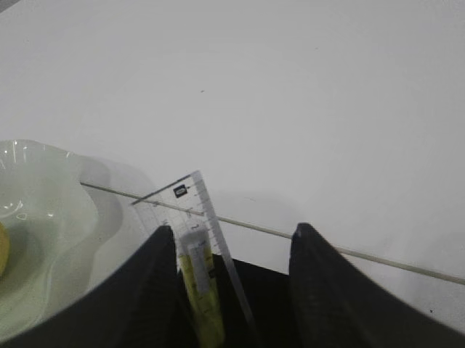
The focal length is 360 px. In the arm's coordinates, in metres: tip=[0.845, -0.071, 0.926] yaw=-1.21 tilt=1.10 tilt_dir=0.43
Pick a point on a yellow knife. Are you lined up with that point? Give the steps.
Yellow knife: pixel (202, 298)
Spot straight below the gripper: (246, 293)
Error right in the image ≈ -0.022 m
Error up in the image ≈ 0.001 m
Image right, in the arm's axes = (cos(yaw), sin(yaw)) = (cos(-1.21), sin(-1.21)) = (0.353, -0.936)
Image up, in the arm's axes = (-sin(yaw), cos(yaw)) = (0.936, 0.353)
Move = error right * image right + error up * image up = -0.022 * (0.353, -0.936) + 0.001 * (0.936, 0.353) = (-0.007, 0.021) m
Target = tip + move = (0.845, -0.071) + (-0.007, 0.021) = (0.838, -0.050) m
Distance to move = sqrt((-0.007)^2 + 0.021^2) = 0.022 m
Lined up (within 0.02 m)? 0.022 >= 0.02, so no
